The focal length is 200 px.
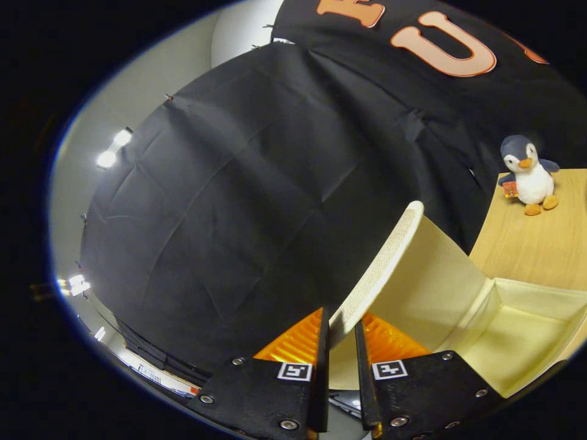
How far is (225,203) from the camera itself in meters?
0.655

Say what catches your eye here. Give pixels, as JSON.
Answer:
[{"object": "wooden table", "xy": [527, 250]}, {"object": "plush penguin", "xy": [527, 175]}, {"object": "cream storage box", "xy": [527, 333]}]

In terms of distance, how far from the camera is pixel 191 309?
678 mm

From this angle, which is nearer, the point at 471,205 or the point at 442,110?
the point at 442,110

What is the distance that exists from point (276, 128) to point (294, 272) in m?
0.590

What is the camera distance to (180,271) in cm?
66.4

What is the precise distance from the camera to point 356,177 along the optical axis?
0.688 m

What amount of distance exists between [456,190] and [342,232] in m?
0.564

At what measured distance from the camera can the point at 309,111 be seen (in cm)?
65.7

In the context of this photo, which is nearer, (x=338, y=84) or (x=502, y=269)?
(x=502, y=269)

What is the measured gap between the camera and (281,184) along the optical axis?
0.671m

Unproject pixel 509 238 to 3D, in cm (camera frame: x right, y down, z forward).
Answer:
(51.9, 4.7, 27.3)

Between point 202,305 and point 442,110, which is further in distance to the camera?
point 202,305

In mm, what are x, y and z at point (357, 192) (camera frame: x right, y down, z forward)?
(227, -118, 693)

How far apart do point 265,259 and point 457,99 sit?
3.302 feet

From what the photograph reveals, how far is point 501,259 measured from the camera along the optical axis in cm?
27.0

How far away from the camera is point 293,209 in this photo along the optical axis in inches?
26.83

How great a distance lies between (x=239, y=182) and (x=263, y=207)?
128 millimetres
